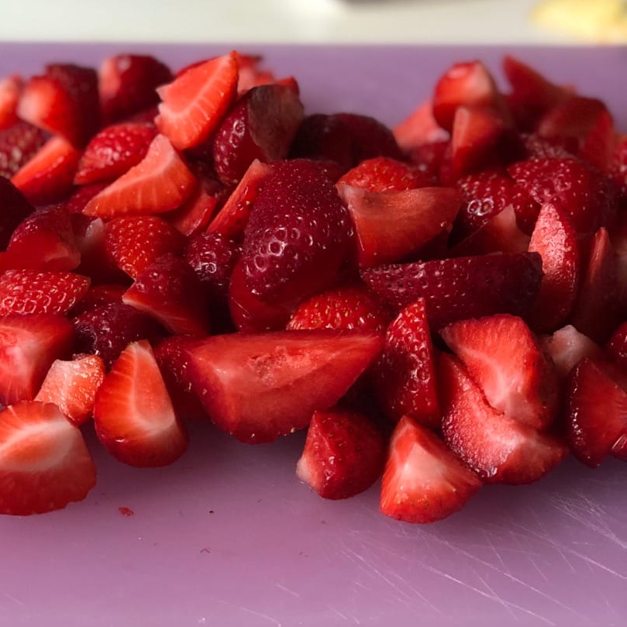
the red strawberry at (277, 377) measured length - 0.036 metres
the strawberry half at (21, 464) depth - 0.403 metres
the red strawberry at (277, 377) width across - 0.021 metres
